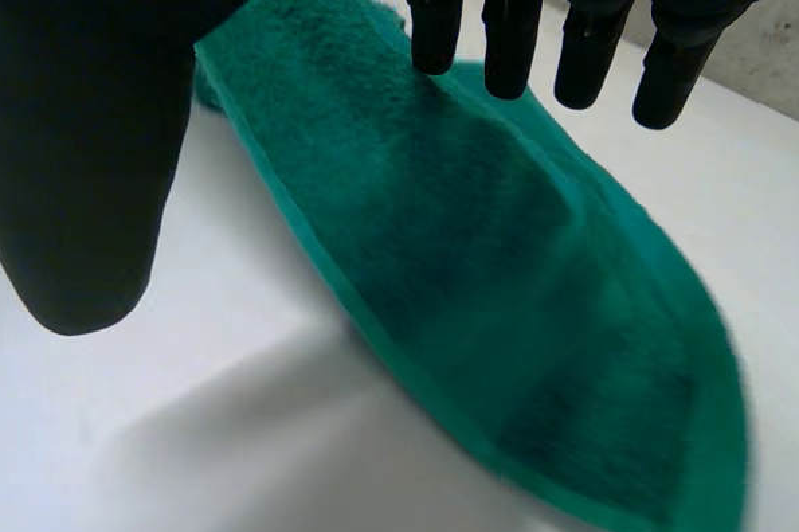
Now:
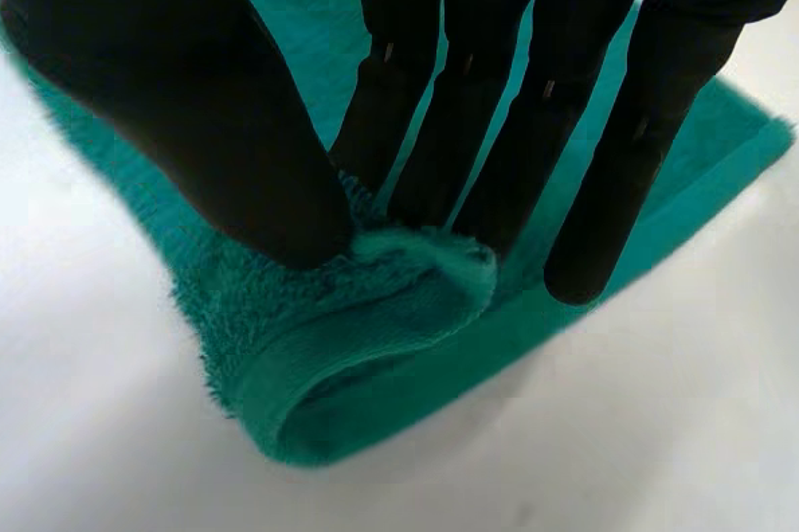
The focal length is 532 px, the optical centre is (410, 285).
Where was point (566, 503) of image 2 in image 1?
out of view
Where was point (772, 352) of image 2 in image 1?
out of view
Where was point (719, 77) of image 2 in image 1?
[776, 214]
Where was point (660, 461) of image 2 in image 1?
out of view
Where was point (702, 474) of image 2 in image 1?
out of view
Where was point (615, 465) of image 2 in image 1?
out of view
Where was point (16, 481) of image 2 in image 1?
out of view
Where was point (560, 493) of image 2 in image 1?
out of view
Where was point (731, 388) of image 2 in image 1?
out of view
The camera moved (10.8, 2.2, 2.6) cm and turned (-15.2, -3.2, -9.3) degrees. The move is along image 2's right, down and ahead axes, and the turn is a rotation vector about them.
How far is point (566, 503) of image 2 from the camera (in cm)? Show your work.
Match in image 1: out of view, so can't triangulate
Depth by eye ≈ 14.7 cm
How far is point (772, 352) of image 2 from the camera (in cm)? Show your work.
Match in image 1: out of view, so can't triangulate
Depth by eye ≈ 20.4 cm
